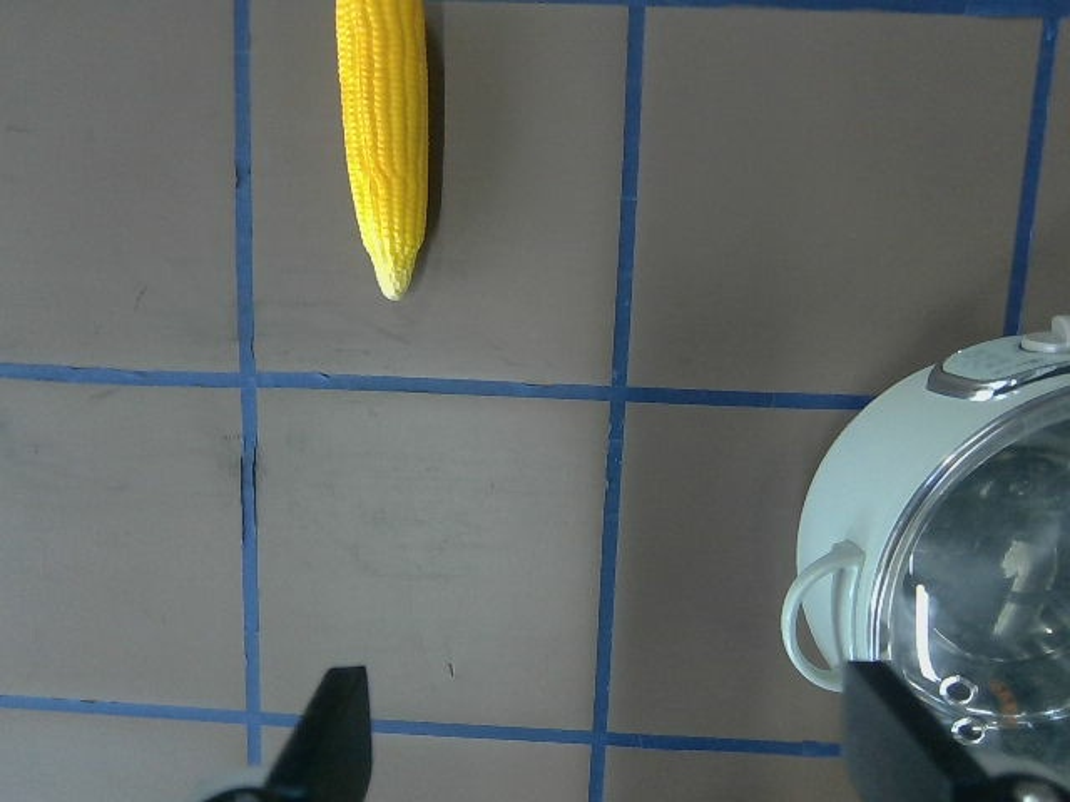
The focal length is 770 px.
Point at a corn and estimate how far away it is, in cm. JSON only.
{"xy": [380, 32], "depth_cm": 43.2}
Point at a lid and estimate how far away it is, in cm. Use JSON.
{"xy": [972, 619], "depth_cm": 43.8}
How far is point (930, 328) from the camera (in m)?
0.48
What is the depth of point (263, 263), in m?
0.50
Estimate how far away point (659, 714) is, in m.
0.53
